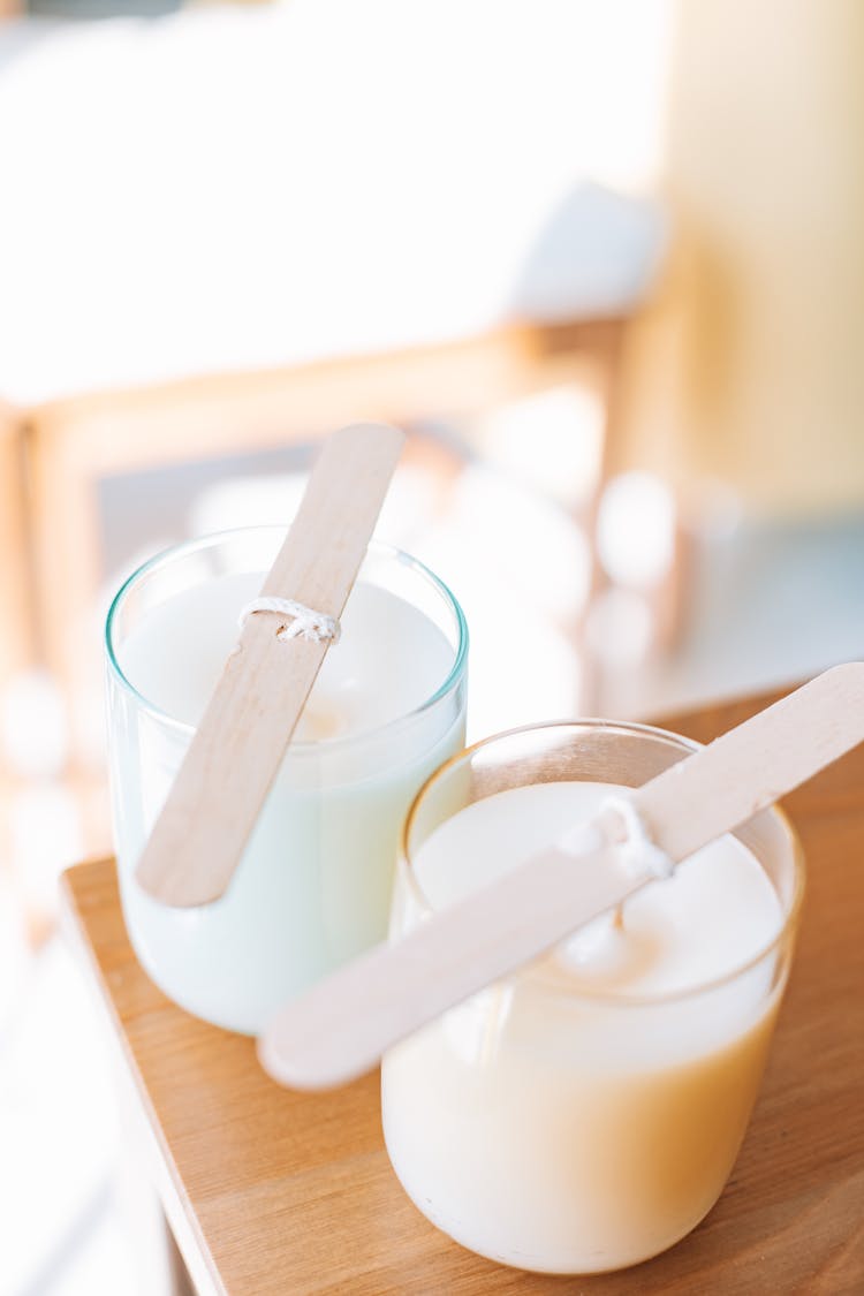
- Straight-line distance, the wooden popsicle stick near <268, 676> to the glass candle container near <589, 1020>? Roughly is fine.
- Best guess: 11 cm.
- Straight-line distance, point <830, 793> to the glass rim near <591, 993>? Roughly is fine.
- Best guess: 24 cm.
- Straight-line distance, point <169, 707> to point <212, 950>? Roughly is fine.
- Best guess: 6 cm.
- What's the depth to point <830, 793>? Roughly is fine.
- The camera is 68 cm from point <830, 793>.
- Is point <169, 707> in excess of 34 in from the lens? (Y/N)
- N
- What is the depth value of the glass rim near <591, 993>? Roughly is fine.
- 45 cm, roughly.
